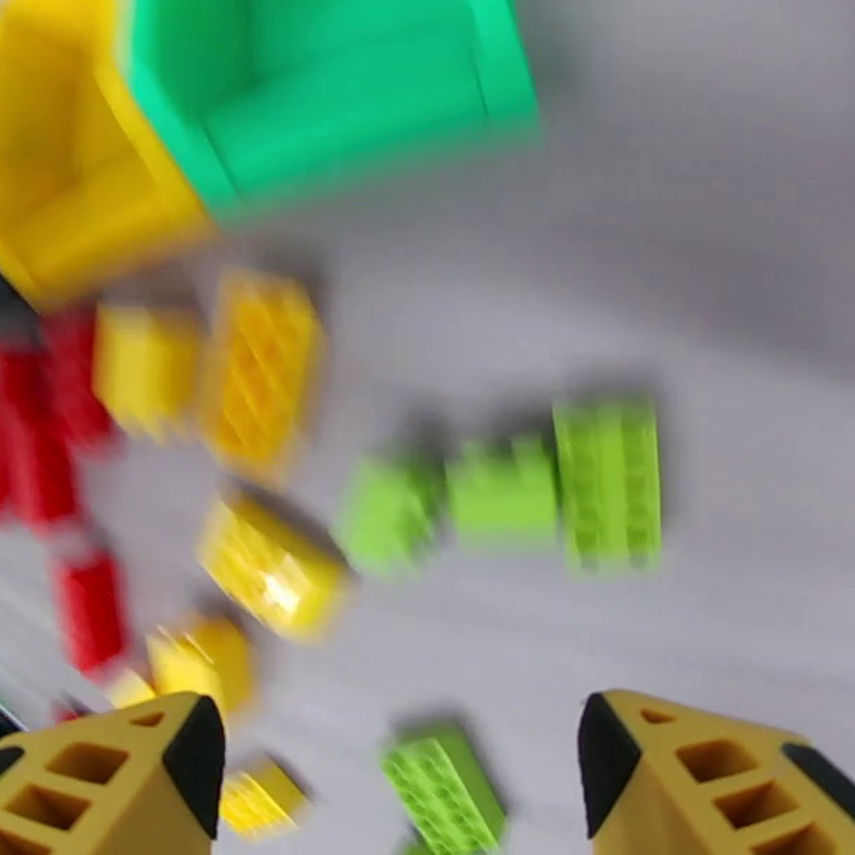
the green brick at [502, 494] measured width: 3.2 centimeters
the light green lego at [440, 782]/the green brick at [502, 494] closer to camera: the green brick
d(the light green lego at [440, 782], the green brick at [502, 494]): 12.5 centimeters
